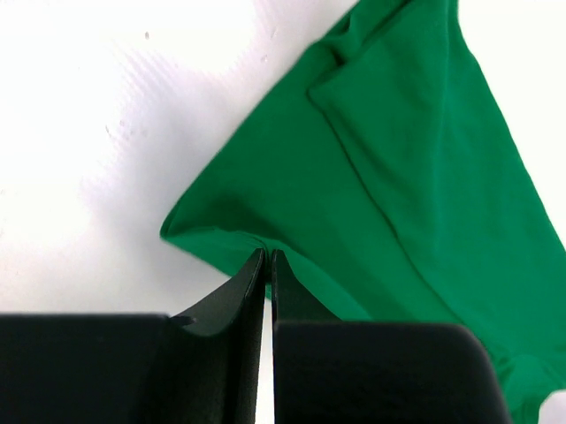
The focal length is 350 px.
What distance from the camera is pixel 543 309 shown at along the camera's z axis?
397 millimetres

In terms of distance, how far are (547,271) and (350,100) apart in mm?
316

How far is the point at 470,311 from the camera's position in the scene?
1.168 ft

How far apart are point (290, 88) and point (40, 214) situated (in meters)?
0.167

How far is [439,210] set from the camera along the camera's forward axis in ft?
0.941

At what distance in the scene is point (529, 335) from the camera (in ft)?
1.345

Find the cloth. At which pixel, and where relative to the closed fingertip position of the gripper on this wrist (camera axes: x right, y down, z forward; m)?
[398,176], offset (0.092, -0.046, 0.106)

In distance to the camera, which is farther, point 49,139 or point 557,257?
point 557,257

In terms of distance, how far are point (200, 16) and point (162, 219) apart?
0.402 feet

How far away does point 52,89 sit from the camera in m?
0.179

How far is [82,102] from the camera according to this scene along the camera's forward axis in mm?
186

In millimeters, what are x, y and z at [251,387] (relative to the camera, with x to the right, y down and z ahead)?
(-7, 38, 75)

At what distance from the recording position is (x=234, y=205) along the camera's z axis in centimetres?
23.5

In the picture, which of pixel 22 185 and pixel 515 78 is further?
pixel 515 78

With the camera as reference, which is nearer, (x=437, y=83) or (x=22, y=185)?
(x=22, y=185)

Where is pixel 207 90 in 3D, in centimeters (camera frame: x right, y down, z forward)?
(-4.3, -7.2, 20.2)

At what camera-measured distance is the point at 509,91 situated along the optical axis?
0.264 meters

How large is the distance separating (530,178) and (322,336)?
0.350m
